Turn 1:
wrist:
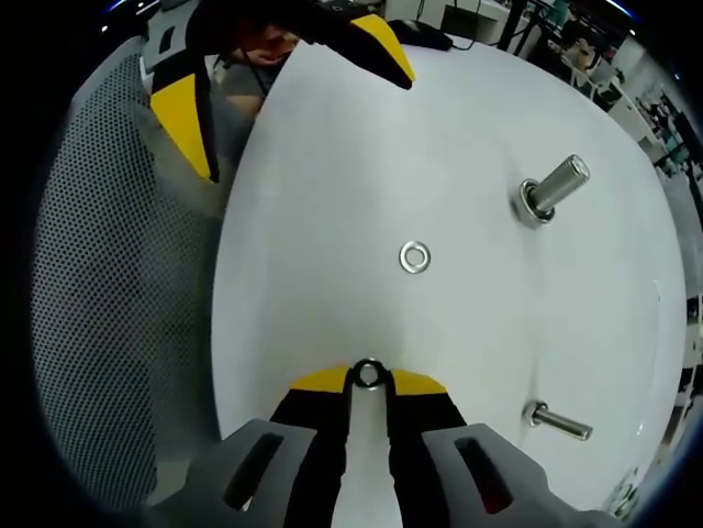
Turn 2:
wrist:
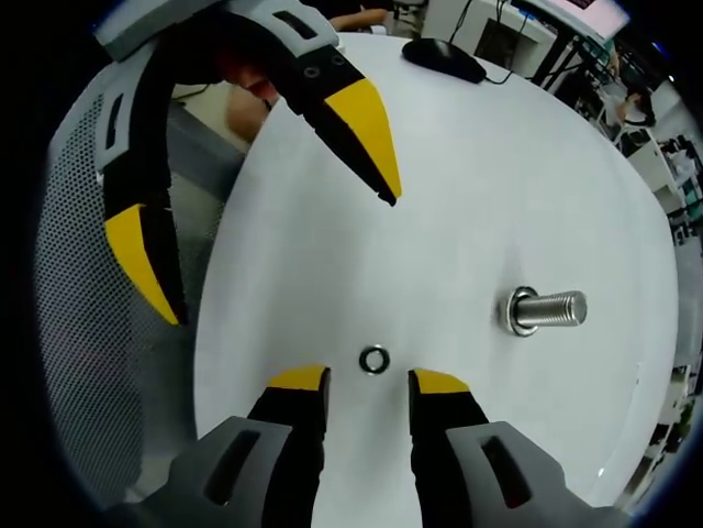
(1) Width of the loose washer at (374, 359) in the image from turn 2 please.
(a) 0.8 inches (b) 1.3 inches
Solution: (a) 0.8 inches
